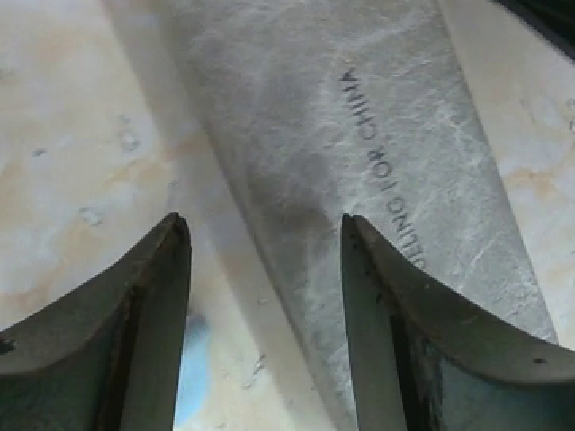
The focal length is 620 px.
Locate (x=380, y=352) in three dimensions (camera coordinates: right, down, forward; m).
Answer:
(0.016, 0.023, 0.109)

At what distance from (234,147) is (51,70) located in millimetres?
60

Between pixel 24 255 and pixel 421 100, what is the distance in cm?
11.6

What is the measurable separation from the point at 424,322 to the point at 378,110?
0.266ft

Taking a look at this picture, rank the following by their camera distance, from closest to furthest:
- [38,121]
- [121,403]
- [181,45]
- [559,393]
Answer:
1. [559,393]
2. [121,403]
3. [181,45]
4. [38,121]

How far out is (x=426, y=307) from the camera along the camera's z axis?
0.094m

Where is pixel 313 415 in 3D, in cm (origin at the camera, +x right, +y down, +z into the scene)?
(0.8, 6.3, 20.4)

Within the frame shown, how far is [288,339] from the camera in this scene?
19.8 centimetres

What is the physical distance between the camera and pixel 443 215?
168 millimetres

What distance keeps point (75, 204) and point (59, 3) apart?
5.6 centimetres

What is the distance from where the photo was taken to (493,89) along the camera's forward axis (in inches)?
8.15

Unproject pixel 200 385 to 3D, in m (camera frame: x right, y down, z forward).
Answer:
(-0.026, 0.051, 0.191)

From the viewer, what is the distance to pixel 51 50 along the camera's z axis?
16.6cm

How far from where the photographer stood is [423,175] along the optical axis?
0.539 feet

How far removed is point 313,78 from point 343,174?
0.025m

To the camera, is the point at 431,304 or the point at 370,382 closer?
the point at 431,304

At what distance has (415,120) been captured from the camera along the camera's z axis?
16.1cm

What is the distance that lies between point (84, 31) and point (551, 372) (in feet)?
0.488

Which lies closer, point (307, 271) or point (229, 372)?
point (307, 271)

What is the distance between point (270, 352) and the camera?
0.197 meters

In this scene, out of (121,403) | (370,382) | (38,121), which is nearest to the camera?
(121,403)

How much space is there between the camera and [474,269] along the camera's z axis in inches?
6.80
